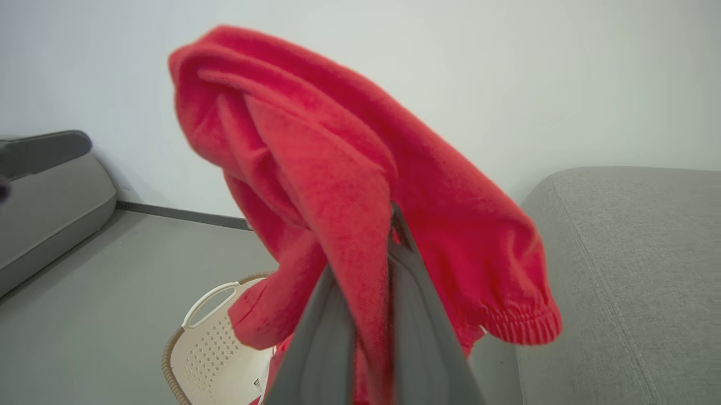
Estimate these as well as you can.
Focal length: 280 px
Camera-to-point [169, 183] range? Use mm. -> 917 mm
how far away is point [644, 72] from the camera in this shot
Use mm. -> 394 mm
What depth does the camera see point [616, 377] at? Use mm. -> 213 mm
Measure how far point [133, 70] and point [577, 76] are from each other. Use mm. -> 973 mm
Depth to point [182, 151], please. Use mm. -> 805 mm
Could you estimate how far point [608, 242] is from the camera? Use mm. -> 295 mm
